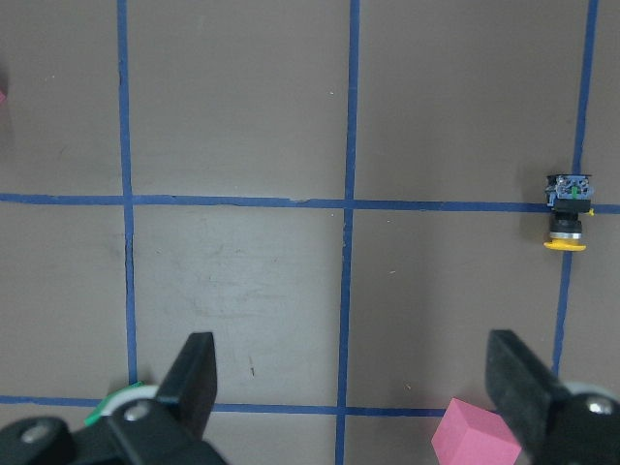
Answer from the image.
(1) What's the camera's distance to the spot at pixel (595, 71)?
Solution: About 46.1 cm
(2) how far apart the spot at pixel (511, 302) and the spot at pixel (595, 71)
Solution: About 25.5 cm
(3) At what distance from the camera does the spot at pixel (342, 172) appear?
Solution: About 47.7 cm
(4) If I drew a straight line from the spot at pixel (342, 172) to the spot at pixel (313, 175), how long would it be?
Solution: About 3.1 cm
(5) What is the distance between the spot at pixel (240, 70) and the spot at pixel (394, 235), measured point to point?
Solution: About 23.6 cm
(6) Find the distance between the spot at pixel (263, 21) and the camera.
Solution: About 45.7 cm
